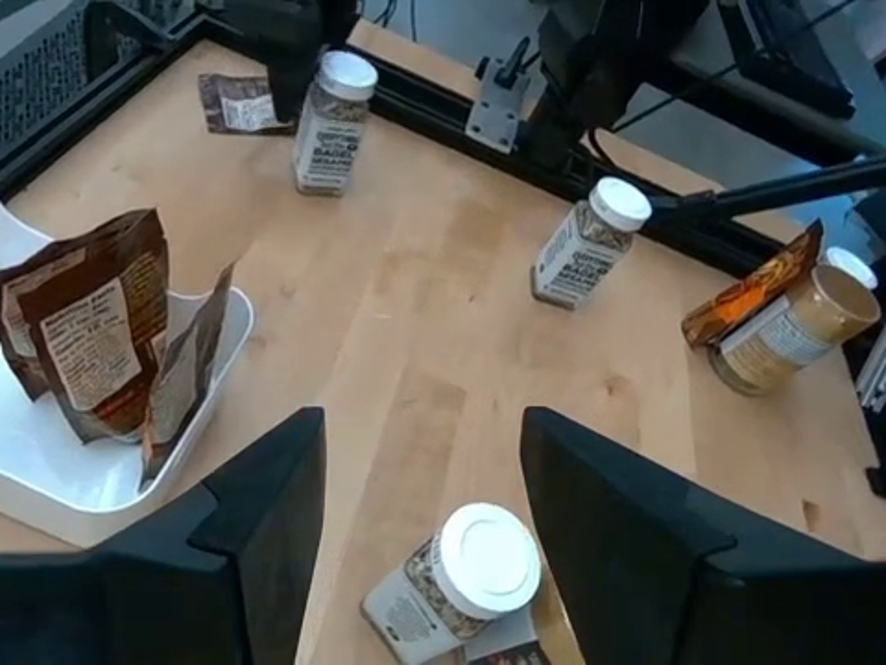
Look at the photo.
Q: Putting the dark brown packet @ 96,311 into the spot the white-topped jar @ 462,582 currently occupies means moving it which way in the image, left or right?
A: right
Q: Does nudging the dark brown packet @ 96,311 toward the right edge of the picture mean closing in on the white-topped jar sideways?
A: yes
